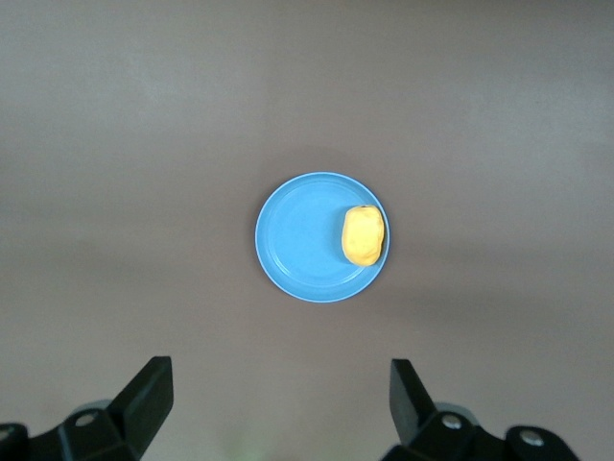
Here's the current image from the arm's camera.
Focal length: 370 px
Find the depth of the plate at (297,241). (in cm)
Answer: Its depth is about 57.4 centimeters.
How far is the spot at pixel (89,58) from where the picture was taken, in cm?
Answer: 52.9 centimeters from the camera.
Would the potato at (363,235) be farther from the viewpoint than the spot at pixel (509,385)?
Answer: no
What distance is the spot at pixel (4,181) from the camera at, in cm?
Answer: Roughly 56.9 centimeters.
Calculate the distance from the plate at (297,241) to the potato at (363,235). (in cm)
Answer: Just about 10.6 centimeters.
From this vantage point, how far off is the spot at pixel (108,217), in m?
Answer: Roughly 0.577 meters.
